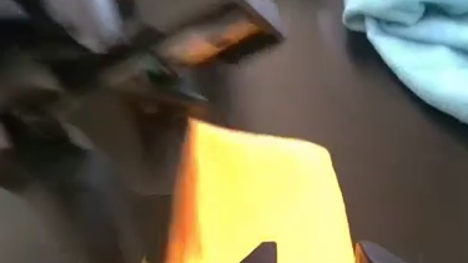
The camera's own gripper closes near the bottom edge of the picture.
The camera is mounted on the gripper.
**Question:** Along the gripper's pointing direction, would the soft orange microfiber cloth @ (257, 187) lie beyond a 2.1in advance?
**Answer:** yep

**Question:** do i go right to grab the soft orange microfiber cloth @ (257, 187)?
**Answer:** nope

